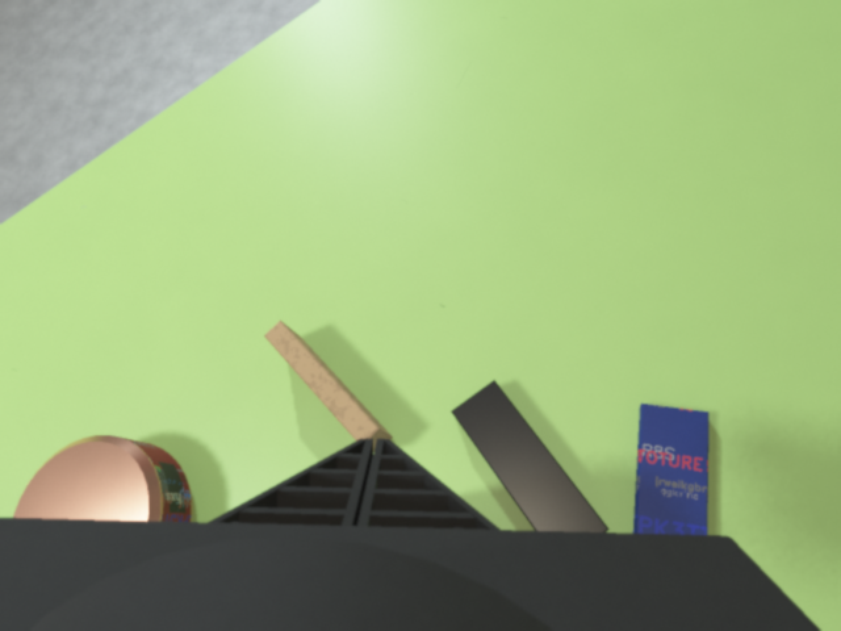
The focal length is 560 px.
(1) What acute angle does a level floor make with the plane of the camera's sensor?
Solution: 24°
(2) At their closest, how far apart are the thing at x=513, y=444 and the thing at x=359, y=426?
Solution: 34 mm
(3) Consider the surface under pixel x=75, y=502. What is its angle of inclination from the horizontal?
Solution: 0°
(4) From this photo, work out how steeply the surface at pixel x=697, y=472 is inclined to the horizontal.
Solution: 0°
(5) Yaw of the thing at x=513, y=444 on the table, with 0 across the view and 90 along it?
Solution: 56°
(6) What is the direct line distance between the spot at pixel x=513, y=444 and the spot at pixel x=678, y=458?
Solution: 76 mm
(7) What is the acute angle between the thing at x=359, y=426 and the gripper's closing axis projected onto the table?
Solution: 45°
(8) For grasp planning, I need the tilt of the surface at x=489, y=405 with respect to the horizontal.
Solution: 0°
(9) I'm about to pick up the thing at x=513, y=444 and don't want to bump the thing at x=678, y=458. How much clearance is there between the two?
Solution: 12 mm
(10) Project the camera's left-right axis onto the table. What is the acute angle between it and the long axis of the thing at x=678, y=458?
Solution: 80°
